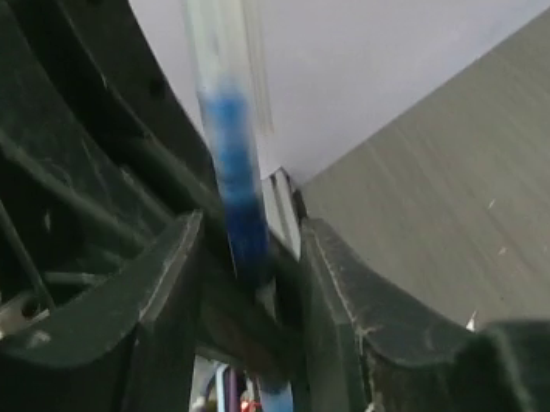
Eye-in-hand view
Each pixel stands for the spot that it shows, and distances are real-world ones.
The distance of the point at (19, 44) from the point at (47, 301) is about 76 mm.
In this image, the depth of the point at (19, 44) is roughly 153 mm.
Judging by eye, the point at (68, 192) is 152 mm from the camera.
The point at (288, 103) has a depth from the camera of 770 mm.
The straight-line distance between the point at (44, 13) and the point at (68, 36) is 10 mm.
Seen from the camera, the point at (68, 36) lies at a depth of 165 mm.
